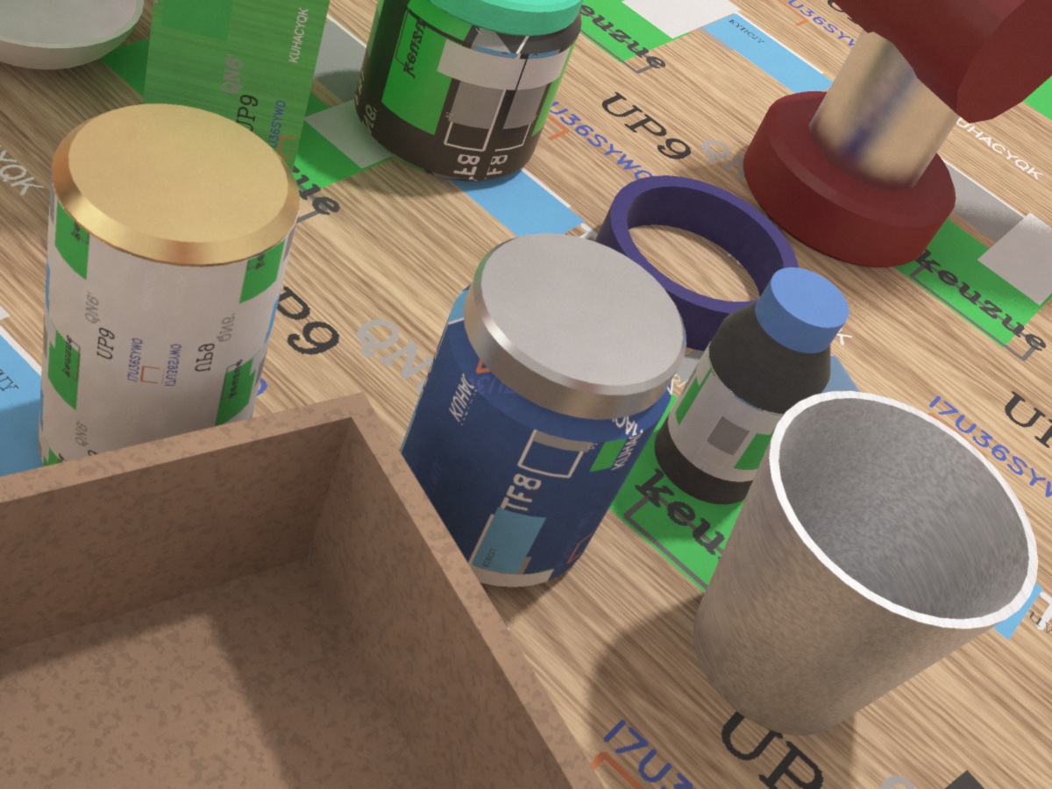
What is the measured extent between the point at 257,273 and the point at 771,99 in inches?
17.98

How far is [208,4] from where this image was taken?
46.4cm

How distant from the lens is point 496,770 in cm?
33.8

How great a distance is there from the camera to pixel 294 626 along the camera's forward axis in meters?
0.397

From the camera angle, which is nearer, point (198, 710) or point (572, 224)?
point (198, 710)

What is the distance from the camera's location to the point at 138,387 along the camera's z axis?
0.358m

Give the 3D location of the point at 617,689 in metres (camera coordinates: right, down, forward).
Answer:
(0.031, 0.099, 0.422)

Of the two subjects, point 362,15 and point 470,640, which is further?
point 362,15

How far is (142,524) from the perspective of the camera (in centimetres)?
35.2

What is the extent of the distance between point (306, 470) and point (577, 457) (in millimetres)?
81

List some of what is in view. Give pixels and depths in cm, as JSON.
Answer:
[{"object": "bottle", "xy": [749, 386], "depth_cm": 44.9}, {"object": "cup", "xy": [881, 532], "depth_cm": 44.3}]

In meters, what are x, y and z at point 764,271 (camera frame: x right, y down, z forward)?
(0.112, -0.058, 0.592)

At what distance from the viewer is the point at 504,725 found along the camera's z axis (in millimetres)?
329

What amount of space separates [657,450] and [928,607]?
0.122m

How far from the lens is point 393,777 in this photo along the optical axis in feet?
1.225

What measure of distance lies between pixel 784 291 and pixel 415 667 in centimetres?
18.4

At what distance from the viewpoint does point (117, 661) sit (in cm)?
37.1
